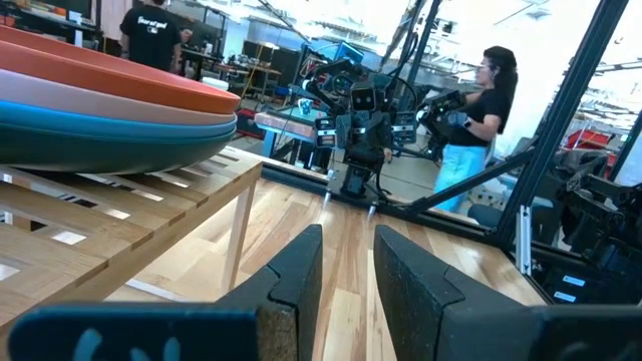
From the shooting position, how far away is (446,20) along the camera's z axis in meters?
3.637

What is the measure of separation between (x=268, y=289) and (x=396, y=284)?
0.037 metres

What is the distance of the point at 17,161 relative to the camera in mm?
141

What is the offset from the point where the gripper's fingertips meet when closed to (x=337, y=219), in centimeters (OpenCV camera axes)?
(1.9, 5.3, 55.1)

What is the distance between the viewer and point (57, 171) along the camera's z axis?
165 mm

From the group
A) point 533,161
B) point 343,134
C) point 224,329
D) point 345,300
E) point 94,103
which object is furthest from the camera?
point 533,161

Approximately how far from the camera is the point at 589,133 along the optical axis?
393.1 centimetres

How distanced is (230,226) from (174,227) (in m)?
0.364

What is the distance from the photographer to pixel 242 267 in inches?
16.71

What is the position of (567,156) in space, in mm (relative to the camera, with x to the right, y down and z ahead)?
(1563, -171, 2059)

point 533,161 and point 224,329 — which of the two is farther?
point 533,161

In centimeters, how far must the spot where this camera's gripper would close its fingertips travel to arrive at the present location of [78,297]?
9.6

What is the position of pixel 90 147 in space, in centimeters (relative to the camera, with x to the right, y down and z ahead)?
(-10.4, -1.6, 14.4)

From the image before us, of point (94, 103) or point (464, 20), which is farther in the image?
point (464, 20)

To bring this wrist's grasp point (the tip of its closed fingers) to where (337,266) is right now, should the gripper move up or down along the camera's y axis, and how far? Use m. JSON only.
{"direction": "down", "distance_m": 0.105}

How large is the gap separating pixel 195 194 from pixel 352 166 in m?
0.589

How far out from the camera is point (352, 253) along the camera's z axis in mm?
540

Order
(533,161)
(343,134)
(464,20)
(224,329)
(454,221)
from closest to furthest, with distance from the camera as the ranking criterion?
(224,329) < (343,134) < (533,161) < (454,221) < (464,20)

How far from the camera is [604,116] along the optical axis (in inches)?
151.85

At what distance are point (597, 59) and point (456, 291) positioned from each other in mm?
821

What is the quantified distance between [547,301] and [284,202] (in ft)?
1.674

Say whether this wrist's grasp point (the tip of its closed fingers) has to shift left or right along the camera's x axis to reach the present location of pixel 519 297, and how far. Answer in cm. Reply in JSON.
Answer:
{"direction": "right", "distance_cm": 32.2}

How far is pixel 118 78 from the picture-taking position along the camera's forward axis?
14.1 centimetres

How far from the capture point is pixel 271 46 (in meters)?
3.867

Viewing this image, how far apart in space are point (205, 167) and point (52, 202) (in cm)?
10.4

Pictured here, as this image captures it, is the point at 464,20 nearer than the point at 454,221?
No

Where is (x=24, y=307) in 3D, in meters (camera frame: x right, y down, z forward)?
(-0.086, 0.036, 0.093)
